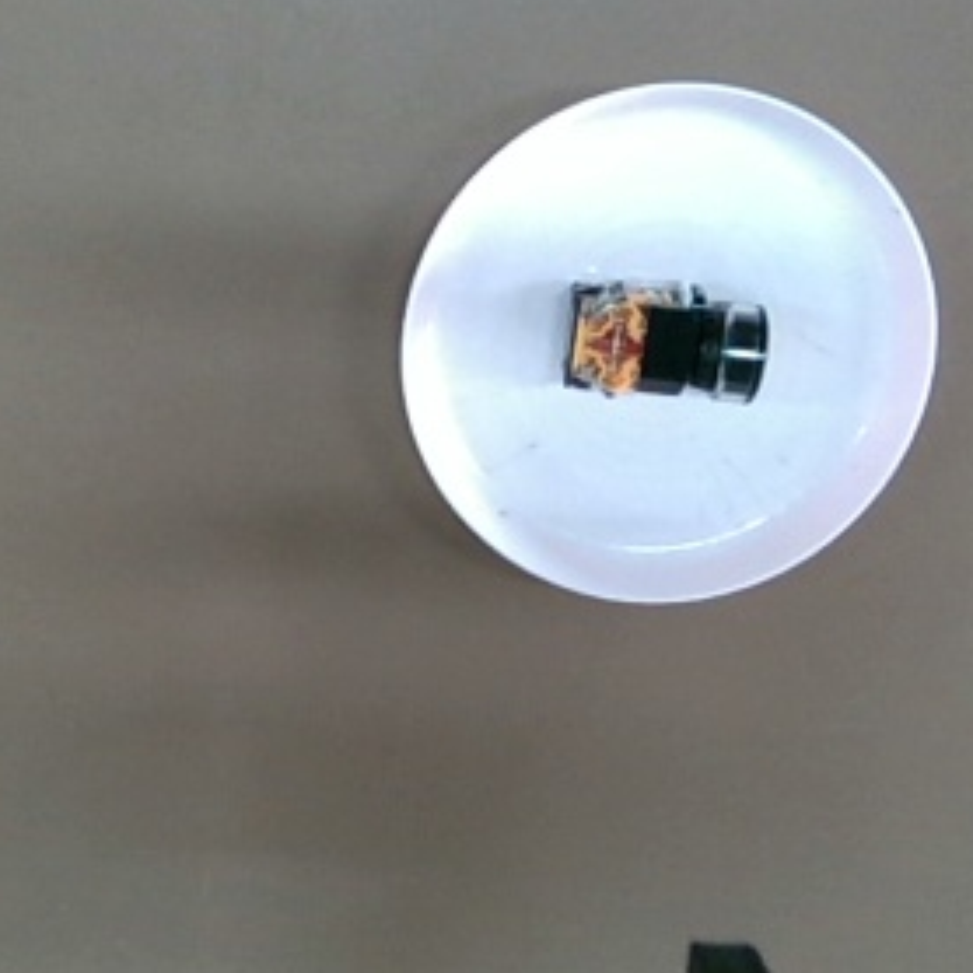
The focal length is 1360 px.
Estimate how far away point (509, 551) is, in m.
0.498
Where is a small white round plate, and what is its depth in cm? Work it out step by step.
Pixel: (642, 495)
Endpoints: (477, 533), (858, 152)
Span in pixels = sqrt((858 - 477)^2 + (533 - 152)^2) = 539 px
Physical span ≈ 18.5 cm
Distance = focal length * physical span / span in pixels = 1360 * 18.5 / 539 = 46.7 cm
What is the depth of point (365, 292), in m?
0.484
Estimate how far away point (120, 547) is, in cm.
51.8
